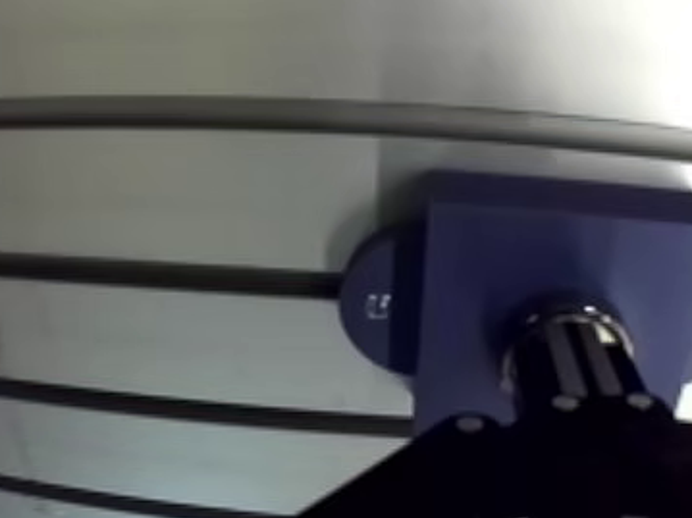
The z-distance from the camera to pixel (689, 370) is 19.9 centimetres.
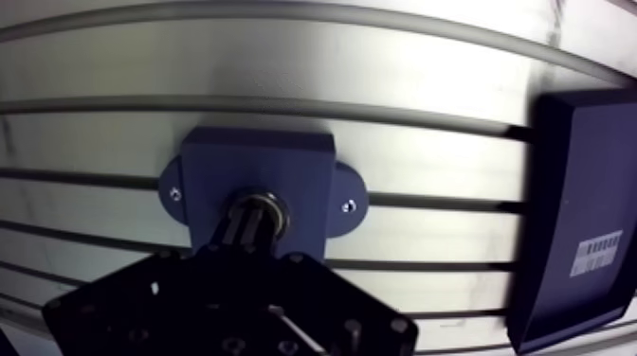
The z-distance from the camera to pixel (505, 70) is 16.9 centimetres.
